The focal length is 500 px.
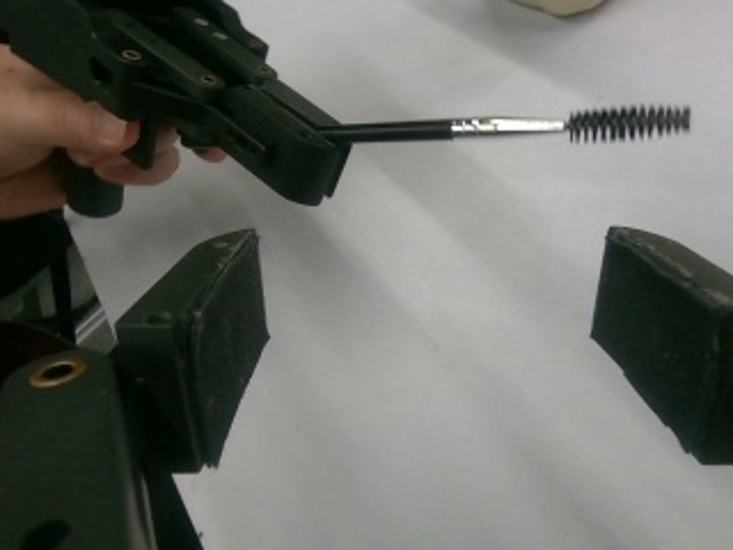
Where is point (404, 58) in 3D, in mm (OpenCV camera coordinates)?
(23, -127, 292)

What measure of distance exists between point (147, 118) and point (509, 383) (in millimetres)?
164

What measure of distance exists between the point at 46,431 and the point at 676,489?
16.7 centimetres

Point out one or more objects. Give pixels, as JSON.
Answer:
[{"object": "brush", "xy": [530, 124]}]

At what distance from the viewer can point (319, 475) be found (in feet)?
0.648

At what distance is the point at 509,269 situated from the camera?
204mm

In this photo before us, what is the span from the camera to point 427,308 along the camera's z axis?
212mm

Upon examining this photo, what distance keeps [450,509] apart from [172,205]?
0.240 meters

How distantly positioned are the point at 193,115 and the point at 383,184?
108 mm

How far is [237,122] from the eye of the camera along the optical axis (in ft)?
0.545

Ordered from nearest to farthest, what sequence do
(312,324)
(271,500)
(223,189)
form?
1. (271,500)
2. (312,324)
3. (223,189)

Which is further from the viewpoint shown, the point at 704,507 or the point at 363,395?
the point at 363,395

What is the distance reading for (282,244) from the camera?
0.262m

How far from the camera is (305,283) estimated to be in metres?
0.245

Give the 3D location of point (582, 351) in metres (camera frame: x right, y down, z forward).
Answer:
(0.079, 0.028, 0.178)

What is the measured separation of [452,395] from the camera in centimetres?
19.1

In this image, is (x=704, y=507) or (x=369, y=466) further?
(x=369, y=466)

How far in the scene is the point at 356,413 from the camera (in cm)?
20.3
